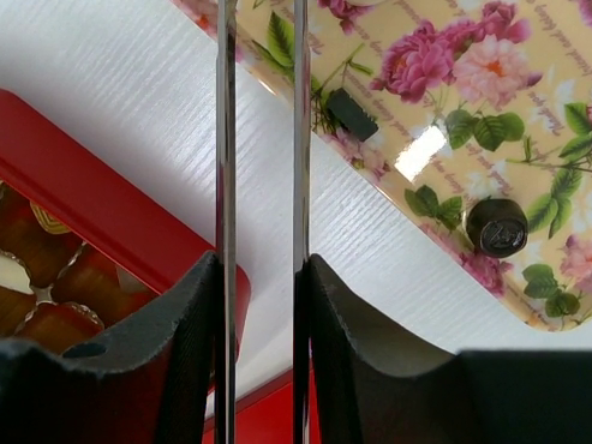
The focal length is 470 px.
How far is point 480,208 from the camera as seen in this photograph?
9.32 inches

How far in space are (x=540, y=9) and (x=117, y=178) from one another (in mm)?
210

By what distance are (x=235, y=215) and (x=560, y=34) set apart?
171mm

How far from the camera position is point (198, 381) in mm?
94

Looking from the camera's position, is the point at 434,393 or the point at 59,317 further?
the point at 59,317

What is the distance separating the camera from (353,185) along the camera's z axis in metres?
0.240

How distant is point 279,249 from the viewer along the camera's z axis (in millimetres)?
255

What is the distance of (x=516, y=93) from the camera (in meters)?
0.216

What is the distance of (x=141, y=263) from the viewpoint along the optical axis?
200 millimetres

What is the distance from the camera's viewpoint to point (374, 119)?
0.732 feet

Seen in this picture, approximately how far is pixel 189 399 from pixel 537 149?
0.681ft

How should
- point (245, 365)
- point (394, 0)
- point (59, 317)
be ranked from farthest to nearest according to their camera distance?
1. point (245, 365)
2. point (59, 317)
3. point (394, 0)

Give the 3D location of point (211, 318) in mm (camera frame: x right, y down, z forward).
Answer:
(-19, 22, 106)

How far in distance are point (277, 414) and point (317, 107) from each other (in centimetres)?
19.0

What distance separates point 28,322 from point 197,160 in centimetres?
11.8

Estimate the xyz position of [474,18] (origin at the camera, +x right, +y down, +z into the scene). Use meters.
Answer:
(0.077, -0.088, 0.204)

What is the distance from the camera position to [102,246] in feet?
0.632

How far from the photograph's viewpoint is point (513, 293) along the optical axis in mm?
253

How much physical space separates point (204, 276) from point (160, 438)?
2.40 inches

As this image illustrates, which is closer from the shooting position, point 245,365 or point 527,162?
point 527,162

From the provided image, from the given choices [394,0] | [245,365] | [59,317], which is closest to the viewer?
[394,0]

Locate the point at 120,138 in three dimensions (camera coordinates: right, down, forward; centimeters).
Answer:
(-8.9, -4.2, 23.2)
